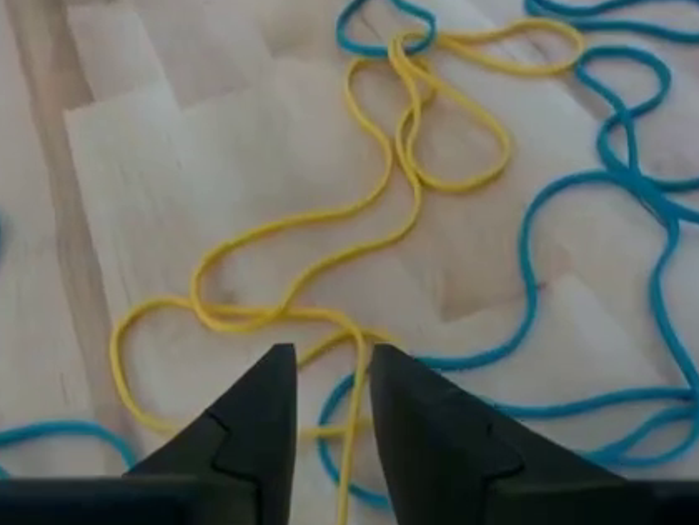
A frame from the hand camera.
1. how far is point <135, 129> from point <5, 122> in real life
In inches, please.
2.2
2. Could you check which is nearer to the camera, point <207, 345> or point <135, 129>?
point <207, 345>
3. distance camera point <52, 119>
In inches, please.
7.9
4. Note to self: check how much farther point <433, 59> is from the camera than point <332, 509>. In inches, please.
3.7
5. distance from camera to point <365, 194>, in inches?
7.1
6. Distance between point <433, 59> and point <207, 345> please
In inches, please.
5.8
7. Distance of point <332, 509> relative to point <52, 119>, in inches?
7.0
